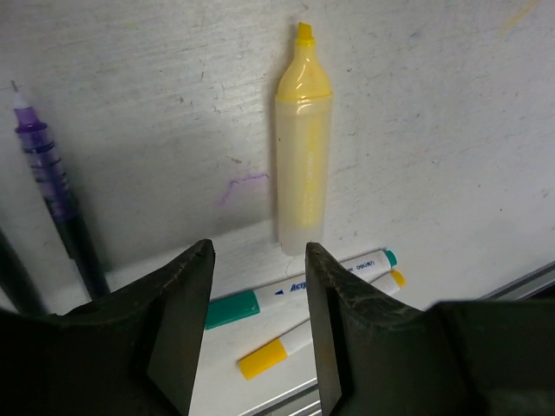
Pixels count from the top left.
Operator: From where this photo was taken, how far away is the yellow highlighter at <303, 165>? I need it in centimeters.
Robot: 14.3 cm
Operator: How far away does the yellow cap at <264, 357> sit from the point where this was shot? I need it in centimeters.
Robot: 21.5 cm
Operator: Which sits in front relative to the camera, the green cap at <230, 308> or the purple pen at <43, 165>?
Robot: The purple pen
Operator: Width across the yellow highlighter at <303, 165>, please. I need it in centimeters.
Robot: 2.3 cm
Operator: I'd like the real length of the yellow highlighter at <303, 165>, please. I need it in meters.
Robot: 0.102 m
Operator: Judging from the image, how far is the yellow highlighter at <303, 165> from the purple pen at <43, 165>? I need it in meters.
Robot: 0.094 m
